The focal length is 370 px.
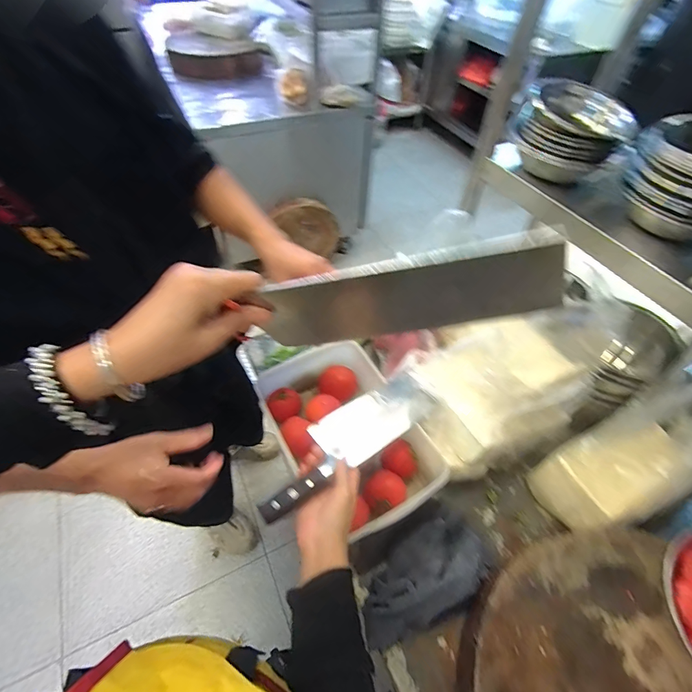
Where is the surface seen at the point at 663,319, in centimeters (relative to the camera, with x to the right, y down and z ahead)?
(42.8, -3.5, 50.4)

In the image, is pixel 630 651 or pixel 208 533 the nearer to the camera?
pixel 630 651

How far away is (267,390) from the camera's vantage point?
636mm

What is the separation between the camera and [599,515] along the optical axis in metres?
0.497

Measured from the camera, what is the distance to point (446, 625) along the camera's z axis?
19.21 inches

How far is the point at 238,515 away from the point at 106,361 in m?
1.093

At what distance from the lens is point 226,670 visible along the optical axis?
0.299 m

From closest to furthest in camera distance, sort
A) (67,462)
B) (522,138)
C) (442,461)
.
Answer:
(67,462)
(442,461)
(522,138)

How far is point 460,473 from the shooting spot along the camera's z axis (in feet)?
1.869

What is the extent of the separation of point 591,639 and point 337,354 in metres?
0.494

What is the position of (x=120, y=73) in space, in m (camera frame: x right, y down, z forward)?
(-0.247, -0.299, 0.410)

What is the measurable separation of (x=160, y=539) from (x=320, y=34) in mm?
1786

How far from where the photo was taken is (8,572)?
1143mm

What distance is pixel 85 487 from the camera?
397mm

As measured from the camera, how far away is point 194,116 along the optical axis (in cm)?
154.3

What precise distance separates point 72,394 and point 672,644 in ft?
2.120

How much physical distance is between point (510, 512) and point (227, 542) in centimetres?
95.0

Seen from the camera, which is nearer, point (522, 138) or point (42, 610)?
point (522, 138)

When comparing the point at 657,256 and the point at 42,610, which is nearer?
the point at 657,256

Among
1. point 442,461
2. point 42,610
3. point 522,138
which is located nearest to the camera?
point 442,461

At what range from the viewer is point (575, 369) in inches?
21.02

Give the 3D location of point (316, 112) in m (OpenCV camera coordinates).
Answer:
(-0.119, -0.946, 1.519)

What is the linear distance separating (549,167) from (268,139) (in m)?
1.216
